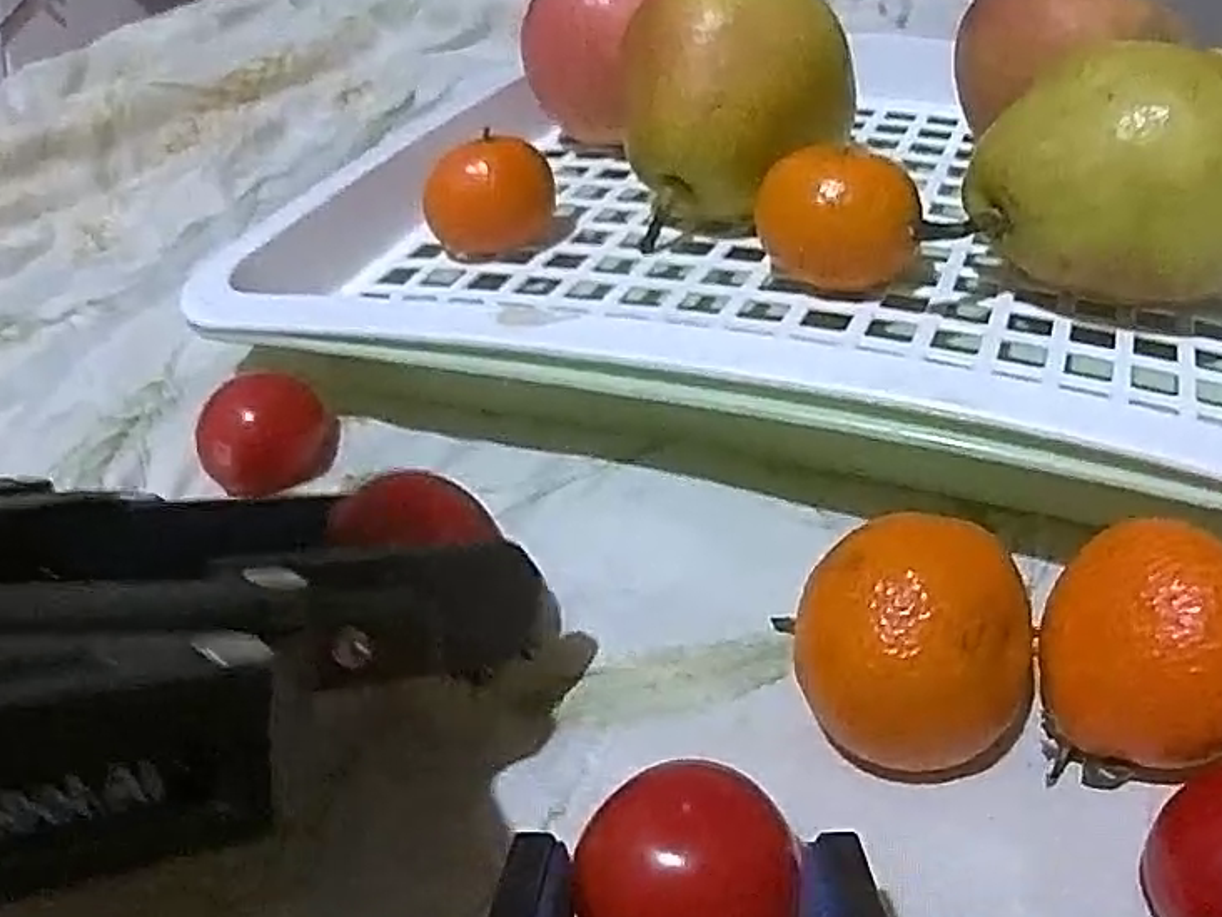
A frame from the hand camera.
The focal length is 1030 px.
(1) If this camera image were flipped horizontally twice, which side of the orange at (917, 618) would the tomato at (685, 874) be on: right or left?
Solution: Left
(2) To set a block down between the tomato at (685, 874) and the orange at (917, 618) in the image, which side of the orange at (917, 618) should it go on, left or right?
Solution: Left
